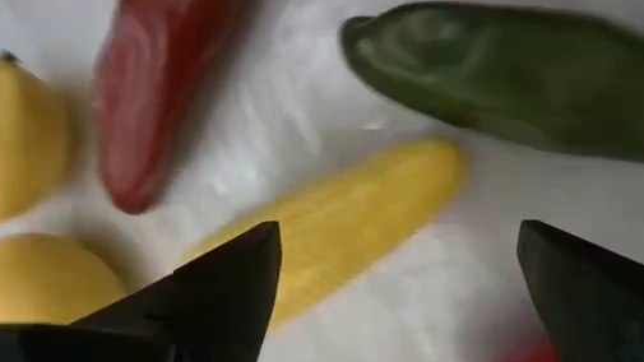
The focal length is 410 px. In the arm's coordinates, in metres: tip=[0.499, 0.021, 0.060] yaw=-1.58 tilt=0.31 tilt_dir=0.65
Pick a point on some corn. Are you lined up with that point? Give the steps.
Corn: pixel (330, 232)
Where the gripper would land: (407, 220)
Gap right in the picture ~ -0.025 m
Gap up in the picture ~ -0.004 m
Picture right, in the arm's axes = (cos(yaw), sin(yaw)) = (cos(-1.58), sin(-1.58)) = (-0.009, -1.000)
Picture up, in the arm's axes = (-sin(yaw), cos(yaw)) = (1.000, -0.009)
Move = gap right * picture right + gap up * picture up = -0.025 * (-0.009, -1.000) + (-0.004) * (1.000, -0.009) = (-0.004, 0.025) m
Goal = tip + move = (0.499, 0.021) + (-0.004, 0.025) = (0.495, 0.046) m
Distance to move = sqrt((-0.004)**2 + 0.025**2) = 0.025 m
Lined up (within 0.02 m)? 0.025 >= 0.02, so no
